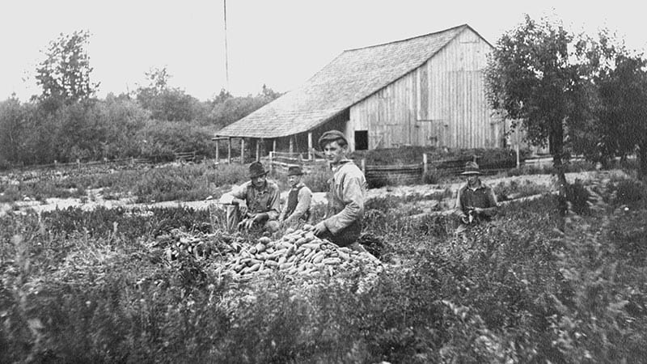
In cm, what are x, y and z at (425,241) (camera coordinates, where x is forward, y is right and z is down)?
(801, 133, 78)

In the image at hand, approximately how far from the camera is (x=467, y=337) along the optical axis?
4.02 m

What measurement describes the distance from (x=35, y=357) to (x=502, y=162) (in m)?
23.5

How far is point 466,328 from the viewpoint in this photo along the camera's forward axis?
163 inches

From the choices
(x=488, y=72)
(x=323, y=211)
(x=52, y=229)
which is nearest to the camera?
(x=52, y=229)

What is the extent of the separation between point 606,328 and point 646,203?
9101mm

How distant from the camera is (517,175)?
898 inches

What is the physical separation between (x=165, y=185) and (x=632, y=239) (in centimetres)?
1669

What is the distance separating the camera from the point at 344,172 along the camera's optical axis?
21.1ft

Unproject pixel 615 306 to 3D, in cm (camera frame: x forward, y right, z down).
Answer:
(391, 186, 79)

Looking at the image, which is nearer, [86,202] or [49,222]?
[49,222]

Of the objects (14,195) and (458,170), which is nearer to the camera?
(14,195)

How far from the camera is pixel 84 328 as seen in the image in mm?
4008

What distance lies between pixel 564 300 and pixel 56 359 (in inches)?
152

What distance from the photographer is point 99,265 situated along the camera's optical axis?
19.9 ft

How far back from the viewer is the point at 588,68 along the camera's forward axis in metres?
14.8

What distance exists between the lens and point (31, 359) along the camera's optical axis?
12.0 feet

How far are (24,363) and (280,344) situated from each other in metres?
1.57

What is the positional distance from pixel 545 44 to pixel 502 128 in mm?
12730

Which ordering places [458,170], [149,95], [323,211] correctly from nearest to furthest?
[323,211]
[458,170]
[149,95]

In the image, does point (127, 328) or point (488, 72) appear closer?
point (127, 328)

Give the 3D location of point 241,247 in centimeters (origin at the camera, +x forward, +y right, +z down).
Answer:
(722, -97, 77)

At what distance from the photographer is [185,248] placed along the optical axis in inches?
275
